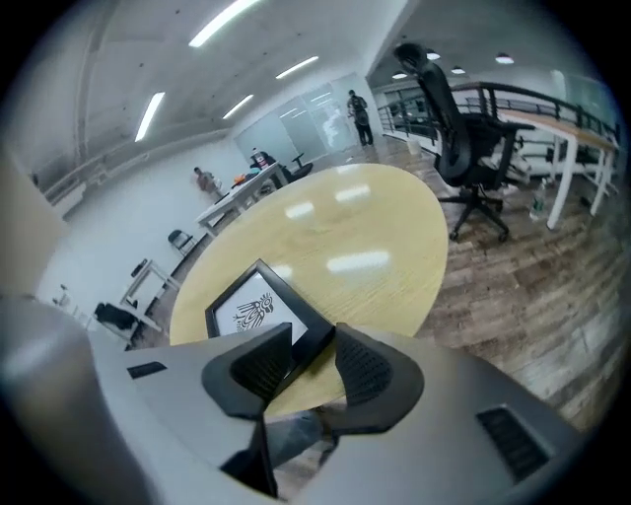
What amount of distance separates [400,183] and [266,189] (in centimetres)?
481.7

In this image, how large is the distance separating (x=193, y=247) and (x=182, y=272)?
1103mm

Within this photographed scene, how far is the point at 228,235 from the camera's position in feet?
1.484

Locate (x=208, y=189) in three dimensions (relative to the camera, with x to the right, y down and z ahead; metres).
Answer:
(-3.359, -1.944, 4.010)

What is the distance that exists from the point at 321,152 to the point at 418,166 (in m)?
4.204

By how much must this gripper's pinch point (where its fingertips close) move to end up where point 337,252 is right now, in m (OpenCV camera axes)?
(0.038, -0.051, 0.082)

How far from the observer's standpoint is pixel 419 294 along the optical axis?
0.353ft

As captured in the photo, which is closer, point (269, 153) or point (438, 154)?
point (438, 154)

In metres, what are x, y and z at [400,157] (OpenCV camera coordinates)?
(1.612, -1.722, 2.259)

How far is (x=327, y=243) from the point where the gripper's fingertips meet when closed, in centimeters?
12.3

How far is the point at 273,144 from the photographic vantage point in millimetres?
4988

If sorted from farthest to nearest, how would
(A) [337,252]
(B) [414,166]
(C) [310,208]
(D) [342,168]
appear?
(B) [414,166] > (D) [342,168] > (C) [310,208] > (A) [337,252]

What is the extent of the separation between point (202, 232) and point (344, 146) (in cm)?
556.1

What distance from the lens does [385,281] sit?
5.19 inches

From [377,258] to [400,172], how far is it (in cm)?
23.6

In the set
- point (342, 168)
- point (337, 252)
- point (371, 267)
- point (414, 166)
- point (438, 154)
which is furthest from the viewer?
point (414, 166)

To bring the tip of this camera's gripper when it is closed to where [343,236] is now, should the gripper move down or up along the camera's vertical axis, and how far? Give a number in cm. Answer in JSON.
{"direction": "up", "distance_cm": 7.3}

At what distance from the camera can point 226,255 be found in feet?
1.113

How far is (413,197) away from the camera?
7.73 inches

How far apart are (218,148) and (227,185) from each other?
1.604 m

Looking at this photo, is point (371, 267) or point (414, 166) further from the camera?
point (414, 166)

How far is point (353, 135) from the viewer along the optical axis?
4.396 metres

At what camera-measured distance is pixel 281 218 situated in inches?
13.51

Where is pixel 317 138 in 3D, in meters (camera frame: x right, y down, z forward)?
(0.164, -4.053, 4.656)

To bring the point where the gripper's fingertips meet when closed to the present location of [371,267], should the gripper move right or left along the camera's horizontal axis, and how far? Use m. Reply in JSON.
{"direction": "right", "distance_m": 0.068}

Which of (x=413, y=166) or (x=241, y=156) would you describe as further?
(x=241, y=156)

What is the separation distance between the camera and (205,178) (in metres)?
3.828
